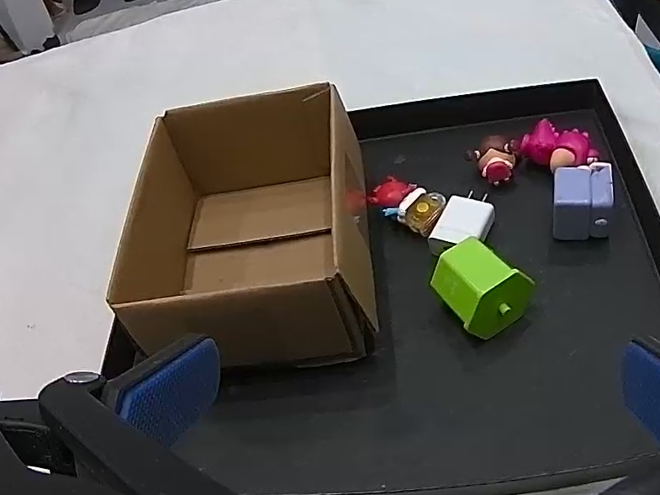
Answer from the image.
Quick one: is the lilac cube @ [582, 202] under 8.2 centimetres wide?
yes
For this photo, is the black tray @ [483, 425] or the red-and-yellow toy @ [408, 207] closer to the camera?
The black tray is in front.
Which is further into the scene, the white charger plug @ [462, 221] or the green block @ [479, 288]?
That would be the white charger plug.
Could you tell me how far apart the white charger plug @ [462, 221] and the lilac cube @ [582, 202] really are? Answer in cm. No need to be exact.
I get 9 centimetres.
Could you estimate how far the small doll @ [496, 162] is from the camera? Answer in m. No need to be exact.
Roughly 0.51 metres from the viewpoint.
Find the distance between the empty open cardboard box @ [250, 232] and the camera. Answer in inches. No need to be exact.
Somewhere near 20 inches.
